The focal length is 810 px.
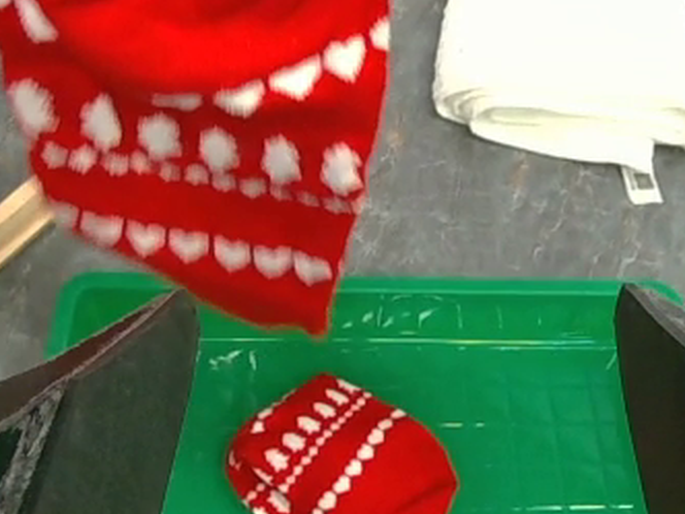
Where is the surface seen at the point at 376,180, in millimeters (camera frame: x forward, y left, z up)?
(601, -26, 57)

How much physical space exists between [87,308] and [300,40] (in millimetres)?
368

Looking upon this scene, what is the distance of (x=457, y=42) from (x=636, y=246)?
0.708ft

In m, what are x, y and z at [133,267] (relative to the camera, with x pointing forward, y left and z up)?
(0.549, 0.137, -0.006)

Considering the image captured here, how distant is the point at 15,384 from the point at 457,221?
498 millimetres

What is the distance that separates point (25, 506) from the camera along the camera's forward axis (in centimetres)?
9.0

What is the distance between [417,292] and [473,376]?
78 millimetres

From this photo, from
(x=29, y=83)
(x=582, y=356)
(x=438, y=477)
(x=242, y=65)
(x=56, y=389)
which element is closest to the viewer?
(x=56, y=389)

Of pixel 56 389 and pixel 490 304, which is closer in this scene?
pixel 56 389

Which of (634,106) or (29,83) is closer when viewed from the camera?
(29,83)

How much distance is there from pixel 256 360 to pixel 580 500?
0.706 ft

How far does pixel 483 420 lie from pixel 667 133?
28.1 cm

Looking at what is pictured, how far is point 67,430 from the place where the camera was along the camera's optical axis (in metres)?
0.099

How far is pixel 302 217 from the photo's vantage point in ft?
0.593

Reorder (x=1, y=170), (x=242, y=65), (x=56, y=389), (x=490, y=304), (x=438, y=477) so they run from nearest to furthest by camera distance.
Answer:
1. (x=56, y=389)
2. (x=242, y=65)
3. (x=438, y=477)
4. (x=490, y=304)
5. (x=1, y=170)

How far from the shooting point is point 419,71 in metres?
0.661

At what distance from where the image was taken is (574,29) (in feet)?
2.089

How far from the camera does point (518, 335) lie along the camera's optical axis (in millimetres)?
526

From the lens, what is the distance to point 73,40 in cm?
14.9

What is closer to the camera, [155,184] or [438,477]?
[155,184]

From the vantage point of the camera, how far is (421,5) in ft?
2.311

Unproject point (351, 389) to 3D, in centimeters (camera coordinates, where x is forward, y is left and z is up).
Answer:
(49.1, -0.6, -7.9)

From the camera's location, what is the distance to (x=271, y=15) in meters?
0.146
